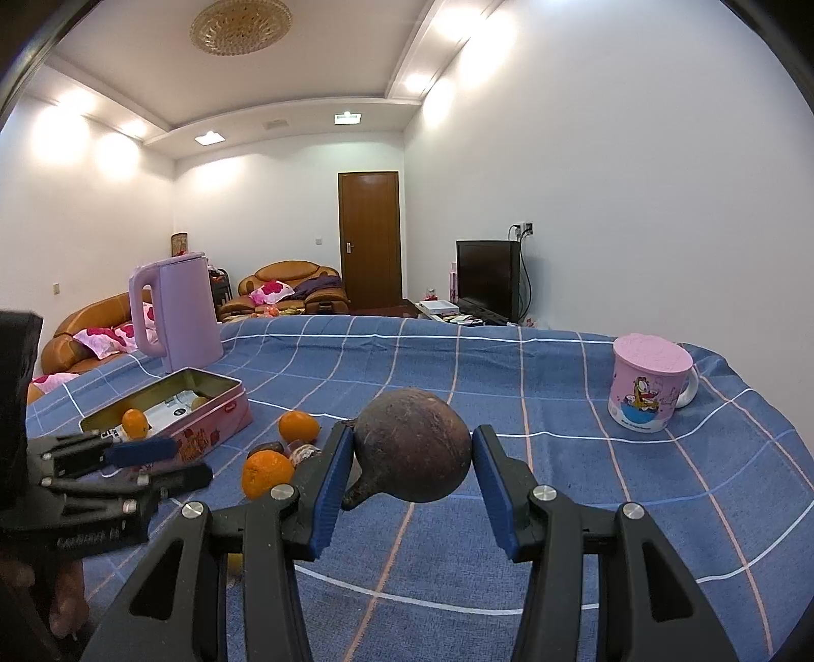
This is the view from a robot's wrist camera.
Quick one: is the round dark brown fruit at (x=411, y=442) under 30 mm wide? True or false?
false
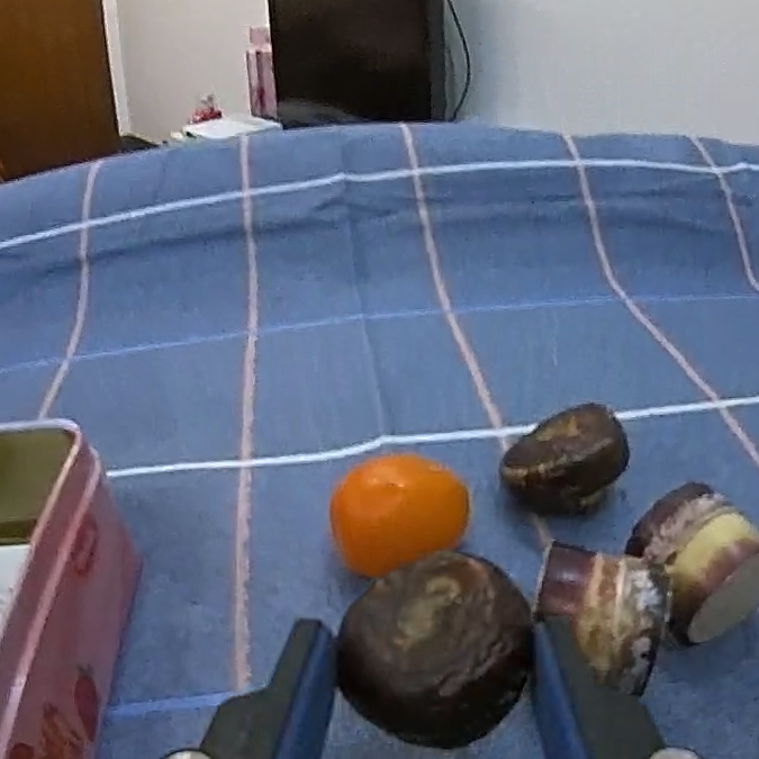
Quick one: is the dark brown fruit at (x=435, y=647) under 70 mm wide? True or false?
true
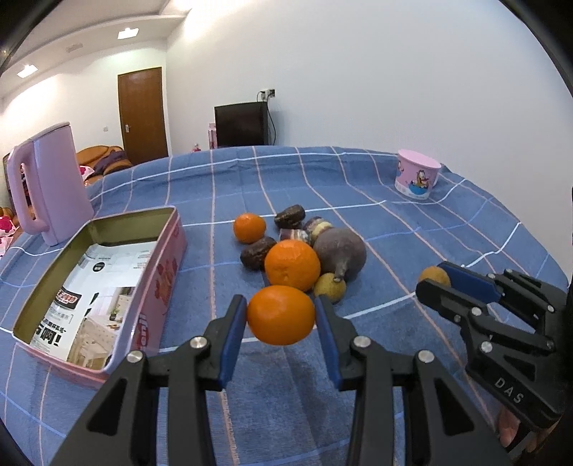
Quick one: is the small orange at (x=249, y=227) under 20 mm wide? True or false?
false
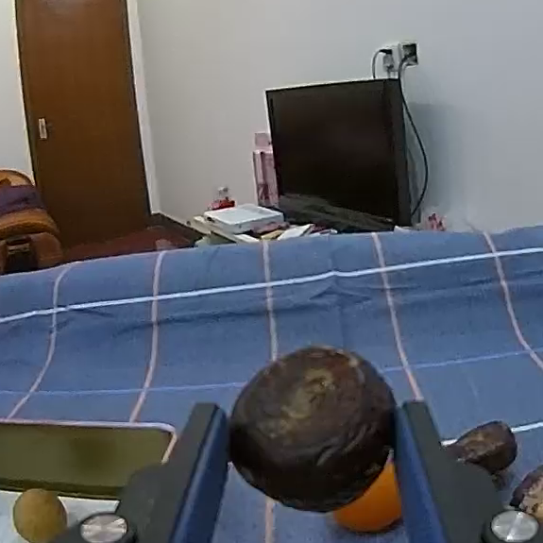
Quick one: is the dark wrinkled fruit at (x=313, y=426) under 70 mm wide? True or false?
true
